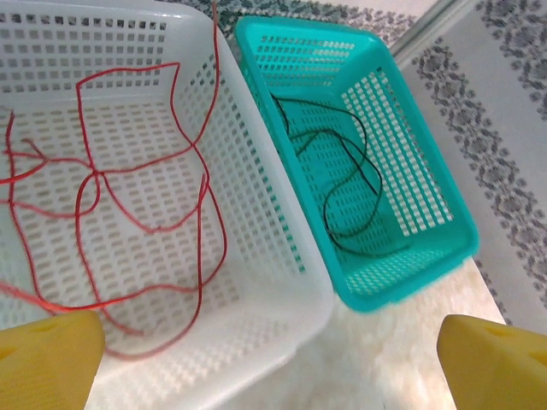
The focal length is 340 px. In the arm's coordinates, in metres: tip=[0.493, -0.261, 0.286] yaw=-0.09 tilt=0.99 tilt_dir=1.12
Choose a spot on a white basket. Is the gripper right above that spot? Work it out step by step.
White basket: pixel (281, 257)
Where the gripper would land: (131, 353)
Offset right in the image ≈ 0.117 m
Offset up in the image ≈ 0.090 m
Image right, in the arm's axes = (cos(yaw), sin(yaw)) = (cos(-0.09), sin(-0.09)) = (0.996, -0.090)
Image up, in the arm's axes = (-sin(yaw), cos(yaw)) = (0.090, 0.996)
Move = offset right × image right + offset up × image up = 0.117 × (0.996, -0.090) + 0.090 × (0.090, 0.996) = (0.125, 0.079) m
Goal = tip + move = (0.493, -0.261) + (0.125, 0.079) = (0.618, -0.182) m
Distance to move = √(0.125² + 0.079²) = 0.148 m
Lined up (within 0.02 m)? 0.148 ≥ 0.02, so no
